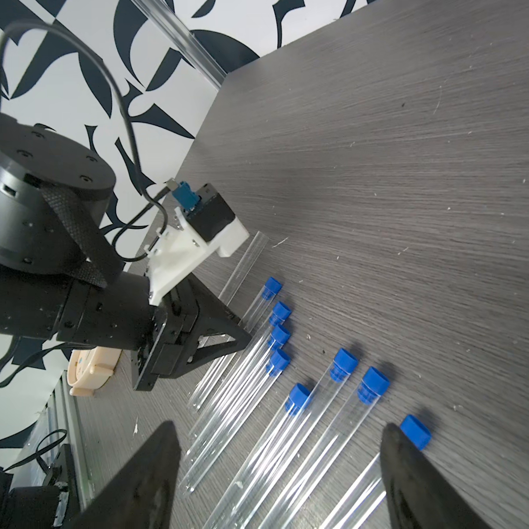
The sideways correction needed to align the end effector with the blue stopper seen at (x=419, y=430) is 7.5 cm right.
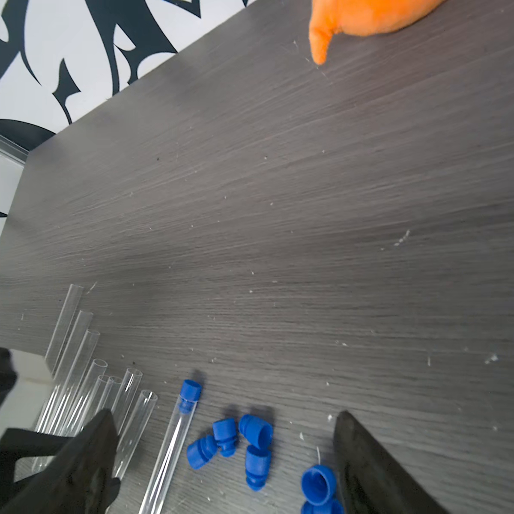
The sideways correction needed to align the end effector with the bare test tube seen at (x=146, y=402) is 8.2 cm left.
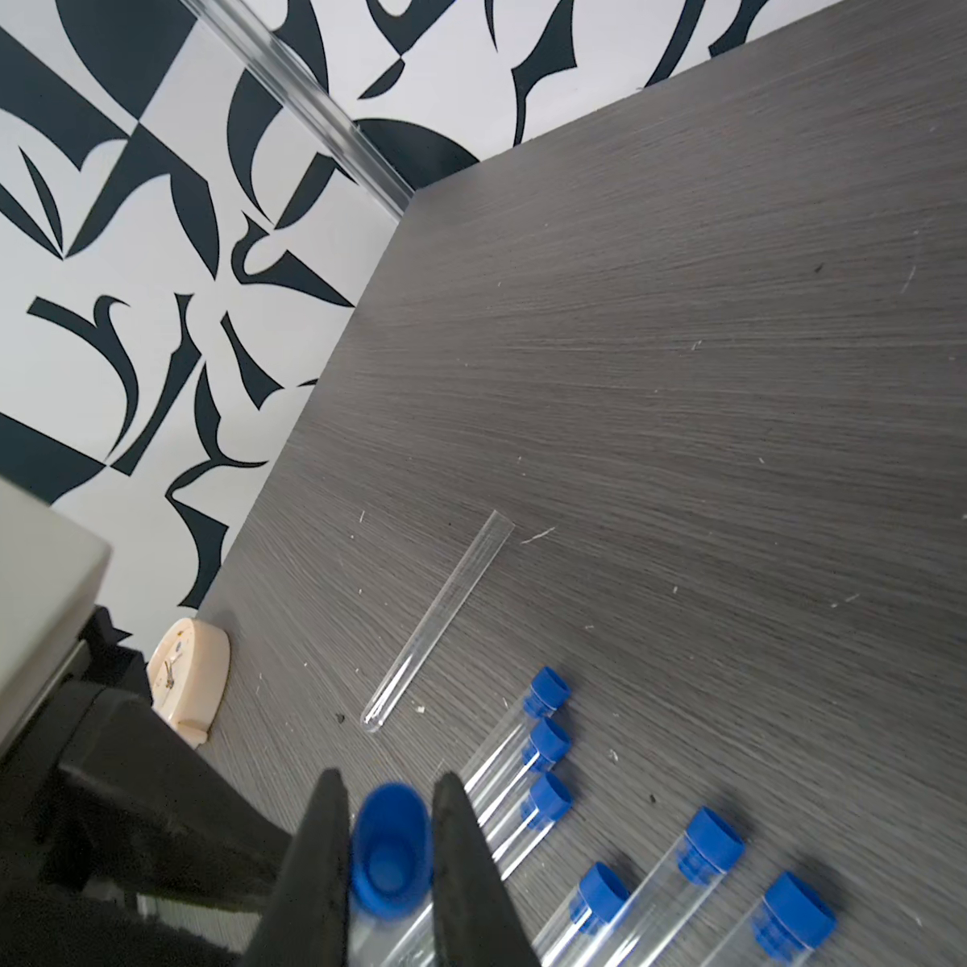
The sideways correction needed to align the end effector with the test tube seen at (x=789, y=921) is 11.2 cm right.
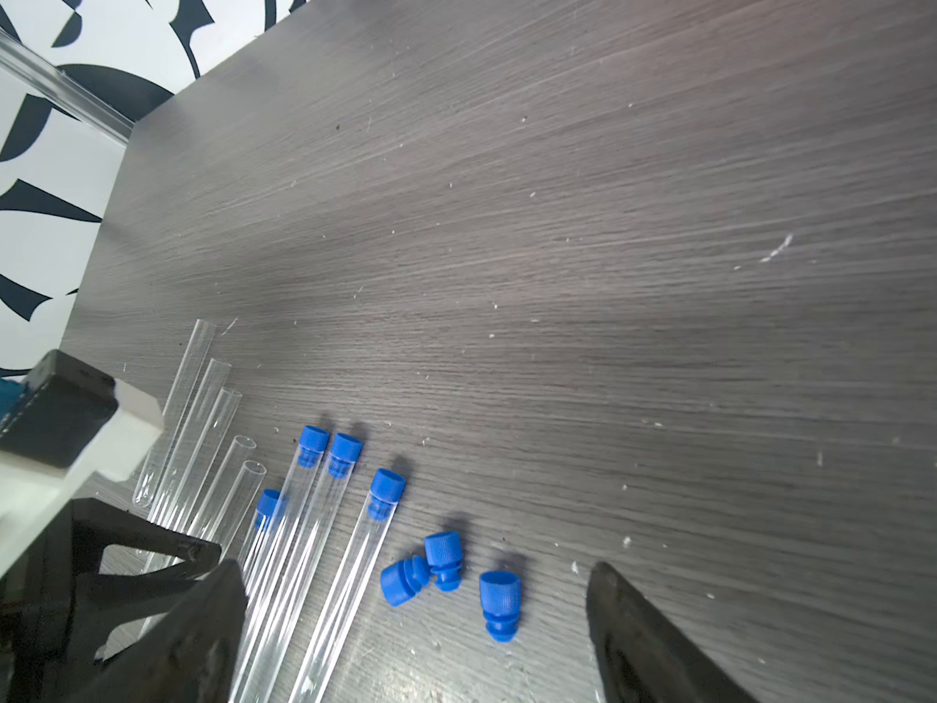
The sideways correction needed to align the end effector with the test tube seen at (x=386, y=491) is 2.1 cm left.
